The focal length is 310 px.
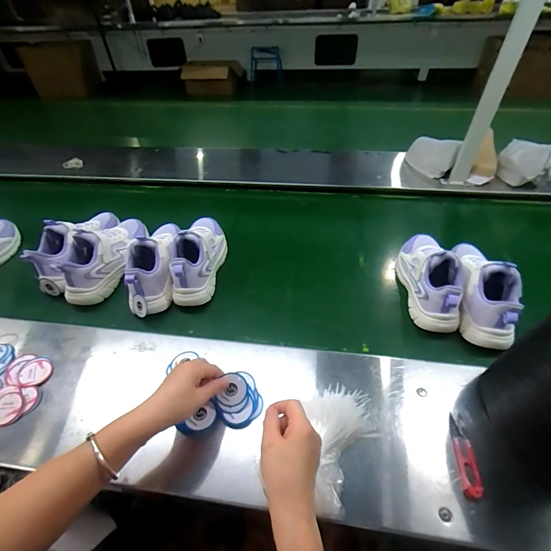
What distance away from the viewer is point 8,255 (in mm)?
763

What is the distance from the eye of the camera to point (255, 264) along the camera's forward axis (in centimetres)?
73.3

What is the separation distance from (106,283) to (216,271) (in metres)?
0.230

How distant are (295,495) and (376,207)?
2.445 ft

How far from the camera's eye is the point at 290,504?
0.293m

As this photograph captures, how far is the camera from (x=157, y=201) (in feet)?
3.373

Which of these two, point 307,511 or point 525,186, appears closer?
point 307,511

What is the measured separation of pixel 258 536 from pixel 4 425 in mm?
403

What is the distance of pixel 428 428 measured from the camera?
44.5 cm

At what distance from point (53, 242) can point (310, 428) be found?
0.684 metres

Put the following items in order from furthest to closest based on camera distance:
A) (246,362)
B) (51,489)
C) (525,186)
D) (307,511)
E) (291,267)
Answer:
(525,186) > (291,267) > (246,362) > (51,489) > (307,511)

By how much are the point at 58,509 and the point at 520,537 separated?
0.510 metres

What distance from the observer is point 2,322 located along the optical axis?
0.602 m

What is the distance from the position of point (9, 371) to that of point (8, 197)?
32.71 inches

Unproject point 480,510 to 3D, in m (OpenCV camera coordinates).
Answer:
(0.247, 0.283, 0.377)

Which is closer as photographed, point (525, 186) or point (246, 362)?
point (246, 362)

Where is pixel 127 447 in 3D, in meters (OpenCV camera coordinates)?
(-0.173, 0.201, 0.366)

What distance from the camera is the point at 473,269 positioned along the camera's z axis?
56.9 centimetres

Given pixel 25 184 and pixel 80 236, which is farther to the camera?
pixel 25 184

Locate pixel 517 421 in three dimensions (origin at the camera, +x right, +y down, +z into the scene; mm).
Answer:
(324, 196, 419)

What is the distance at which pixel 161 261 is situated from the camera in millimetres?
624

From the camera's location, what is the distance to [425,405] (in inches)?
18.36

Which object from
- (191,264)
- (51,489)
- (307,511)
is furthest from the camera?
(191,264)
